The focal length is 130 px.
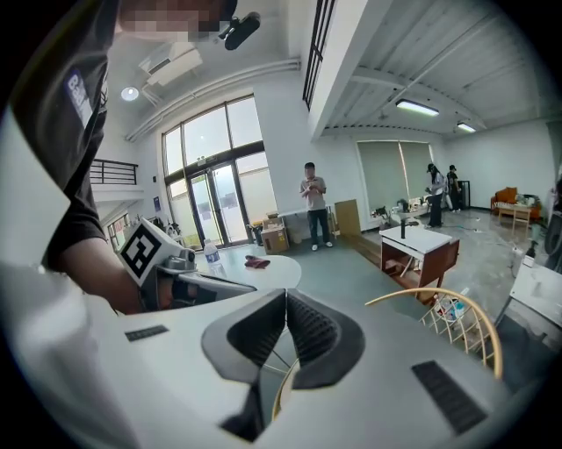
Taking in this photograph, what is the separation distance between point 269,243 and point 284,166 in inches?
75.14

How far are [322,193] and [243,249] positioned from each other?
240.6 centimetres

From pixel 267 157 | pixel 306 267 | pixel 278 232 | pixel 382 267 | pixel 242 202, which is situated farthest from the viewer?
pixel 242 202

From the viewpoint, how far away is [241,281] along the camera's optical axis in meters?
0.602

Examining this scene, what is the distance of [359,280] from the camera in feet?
4.230

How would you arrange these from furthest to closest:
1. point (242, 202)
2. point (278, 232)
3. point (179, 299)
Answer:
point (242, 202)
point (278, 232)
point (179, 299)

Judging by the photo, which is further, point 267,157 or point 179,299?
point 267,157

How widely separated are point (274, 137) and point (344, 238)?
3.045 meters

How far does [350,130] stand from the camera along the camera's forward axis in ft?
9.508

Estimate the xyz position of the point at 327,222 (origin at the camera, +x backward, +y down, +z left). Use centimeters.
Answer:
(-249.3, -2.5, -80.9)

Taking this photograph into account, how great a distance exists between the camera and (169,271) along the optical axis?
12.5 centimetres

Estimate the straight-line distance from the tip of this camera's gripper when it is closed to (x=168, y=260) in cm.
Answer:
14.6

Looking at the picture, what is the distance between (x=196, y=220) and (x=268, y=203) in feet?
7.593

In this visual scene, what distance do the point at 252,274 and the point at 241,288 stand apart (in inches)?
21.47

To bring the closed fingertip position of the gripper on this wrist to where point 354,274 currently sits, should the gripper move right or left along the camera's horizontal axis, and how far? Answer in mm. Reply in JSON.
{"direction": "right", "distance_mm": 833}

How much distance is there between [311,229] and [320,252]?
1.593 feet

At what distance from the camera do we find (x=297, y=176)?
3.164 m

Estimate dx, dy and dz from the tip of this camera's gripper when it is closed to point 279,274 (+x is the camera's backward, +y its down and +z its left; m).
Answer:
(-0.499, 0.187, 0.019)

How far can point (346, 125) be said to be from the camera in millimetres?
2783

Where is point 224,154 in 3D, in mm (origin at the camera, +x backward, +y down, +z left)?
(-3308, -1948, 1716)

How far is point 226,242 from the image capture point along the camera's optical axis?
12.319 ft

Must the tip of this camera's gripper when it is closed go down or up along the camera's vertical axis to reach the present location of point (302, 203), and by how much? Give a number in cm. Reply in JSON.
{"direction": "up", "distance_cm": 54.6}

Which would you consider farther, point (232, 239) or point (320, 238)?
point (232, 239)

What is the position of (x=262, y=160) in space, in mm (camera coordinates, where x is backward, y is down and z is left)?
(-3406, -1749, 633)

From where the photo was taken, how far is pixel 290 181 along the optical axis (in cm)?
318.7

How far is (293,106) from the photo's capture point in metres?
2.842

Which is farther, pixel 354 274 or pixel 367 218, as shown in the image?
pixel 367 218
